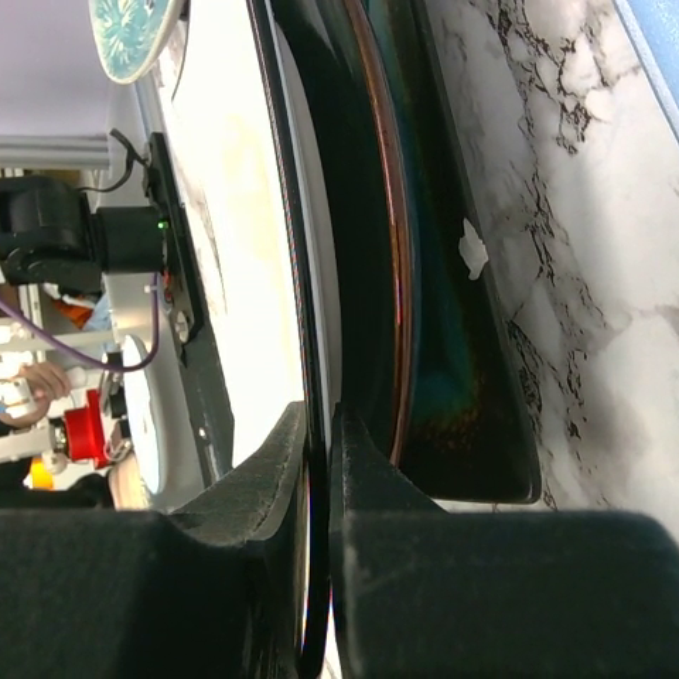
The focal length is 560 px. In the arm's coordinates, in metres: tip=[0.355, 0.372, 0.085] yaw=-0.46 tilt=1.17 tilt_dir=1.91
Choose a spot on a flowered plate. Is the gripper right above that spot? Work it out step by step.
Flowered plate: at (132, 28)
Going straight down, the gripper lands at: (432, 395)
Gap right in the picture ~ -0.300 m
Gap up in the picture ~ 0.194 m
Picture right, in the arm's axes = (cos(yaw), sin(yaw)) = (cos(-0.46), sin(-0.46)) = (0.896, -0.444)
Picture up, in the arm's axes = (-sin(yaw), cos(yaw)) = (0.444, 0.896)
Move = gap right * picture right + gap up * picture up = -0.300 * (0.896, -0.444) + 0.194 * (0.444, 0.896) = (-0.183, 0.307) m
New position = tip + move = (0.355, 0.372) + (-0.183, 0.307) = (0.172, 0.679) m
Length of the move = sqrt((-0.183)**2 + 0.307**2) = 0.357 m
Lined up (within 0.02 m)? 0.357 >= 0.02, so no
